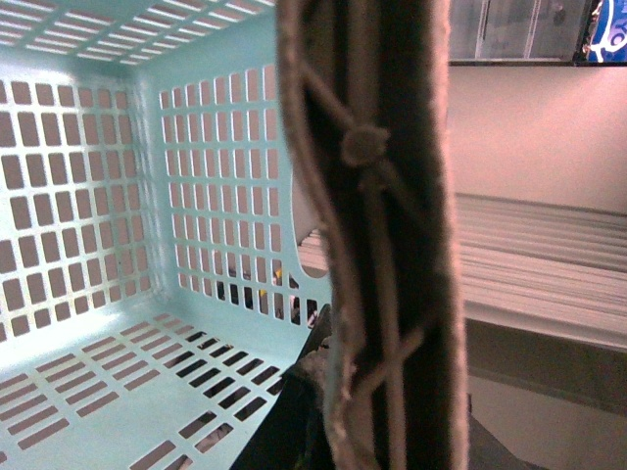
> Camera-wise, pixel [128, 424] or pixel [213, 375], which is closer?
pixel [128, 424]
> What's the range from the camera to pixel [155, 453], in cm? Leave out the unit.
22.1
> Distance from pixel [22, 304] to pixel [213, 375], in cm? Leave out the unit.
14.0
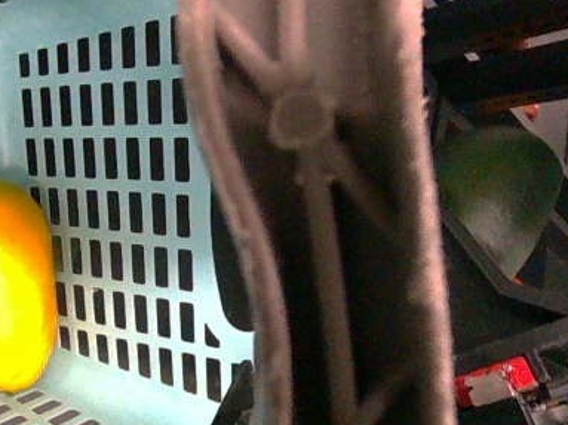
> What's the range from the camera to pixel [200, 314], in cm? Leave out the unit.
27.7
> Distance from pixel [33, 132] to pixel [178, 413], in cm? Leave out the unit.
16.8
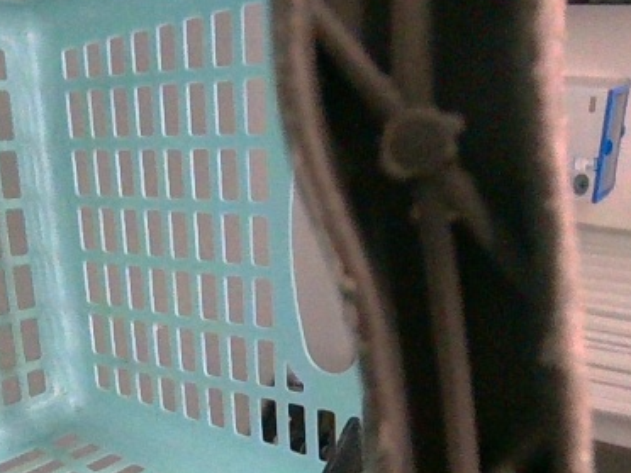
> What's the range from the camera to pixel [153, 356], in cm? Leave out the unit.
32.0
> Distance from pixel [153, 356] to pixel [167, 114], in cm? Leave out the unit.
11.3
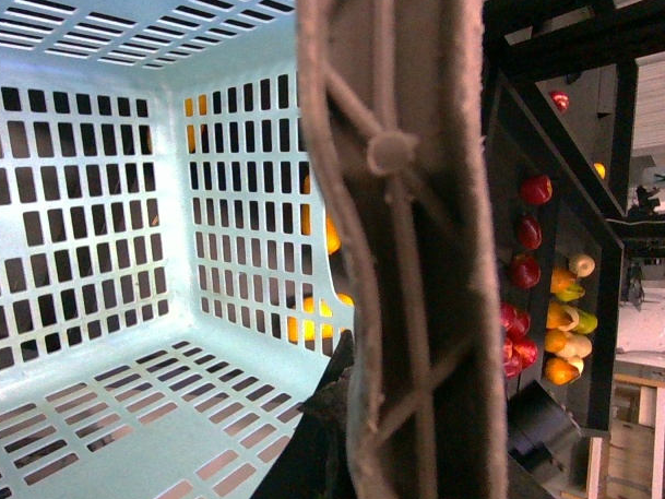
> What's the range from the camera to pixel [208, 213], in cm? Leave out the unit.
34.5
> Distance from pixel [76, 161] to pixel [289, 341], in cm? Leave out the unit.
19.0
